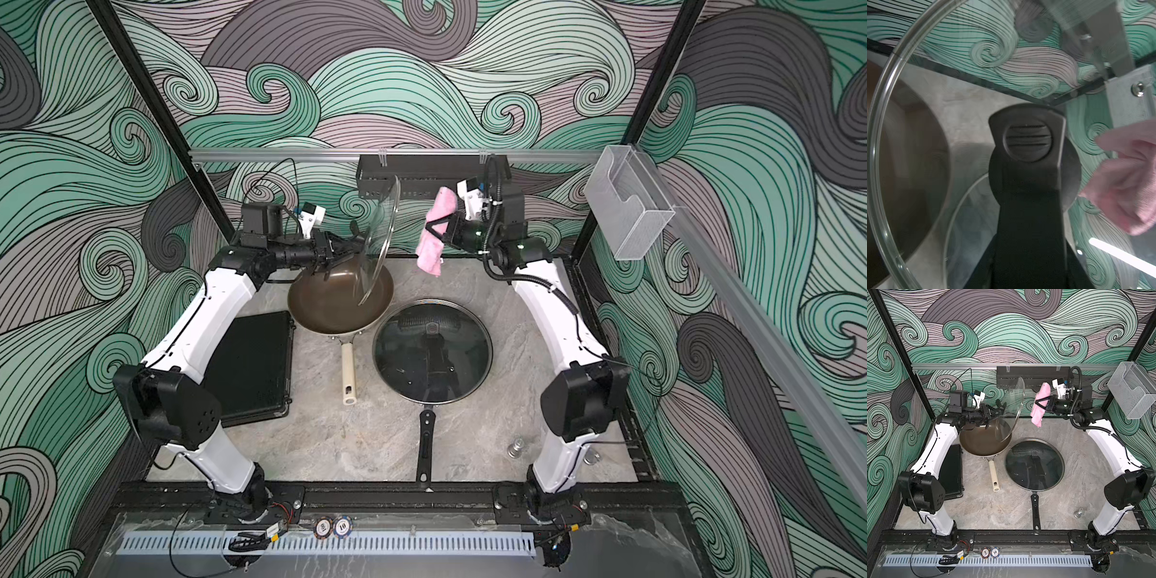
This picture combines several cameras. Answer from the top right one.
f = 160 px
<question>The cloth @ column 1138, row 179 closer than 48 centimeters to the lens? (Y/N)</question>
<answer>Y</answer>
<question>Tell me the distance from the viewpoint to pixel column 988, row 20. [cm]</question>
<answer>39.2 centimeters</answer>
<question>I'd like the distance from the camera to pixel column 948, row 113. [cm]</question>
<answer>46.1 centimeters</answer>
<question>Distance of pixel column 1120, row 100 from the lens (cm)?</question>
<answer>66.6 centimeters</answer>
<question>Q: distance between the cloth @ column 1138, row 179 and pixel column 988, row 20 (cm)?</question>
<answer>43.6 centimeters</answer>
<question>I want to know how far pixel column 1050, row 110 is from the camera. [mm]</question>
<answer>73 millimeters</answer>
